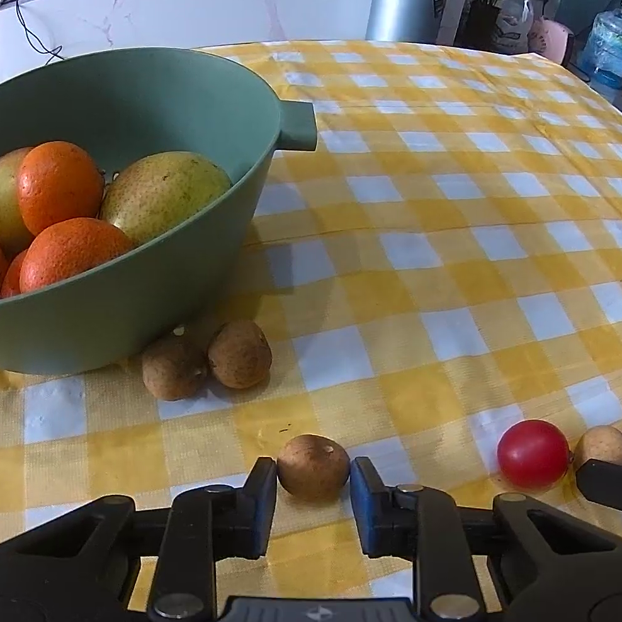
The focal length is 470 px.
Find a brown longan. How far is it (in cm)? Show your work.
Pixel: (313, 466)
Opposite edges: (295, 498), (328, 438)
Size in the image = sqrt((328 - 295)^2 + (498 - 438)^2) = 68 px
Real size: about 2.4 cm
Depth = focal length * real size / size in the image = 470 * 2.4 / 68 = 16.6 cm
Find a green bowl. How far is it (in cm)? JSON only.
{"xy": [77, 315], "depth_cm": 13.0}
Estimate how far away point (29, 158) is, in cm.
15.5
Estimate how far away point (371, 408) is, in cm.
19.5
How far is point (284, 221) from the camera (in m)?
0.252
